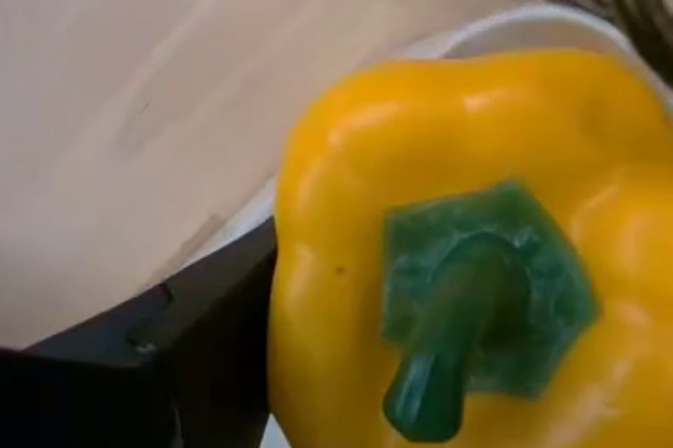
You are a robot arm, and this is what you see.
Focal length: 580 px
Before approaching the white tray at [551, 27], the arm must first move 1.2 in to the right and 1.2 in up.
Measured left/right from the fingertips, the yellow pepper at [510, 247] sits 0.1 in to the right.
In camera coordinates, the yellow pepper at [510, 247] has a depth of 3.0 in.
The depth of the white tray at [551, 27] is 6.6 in.
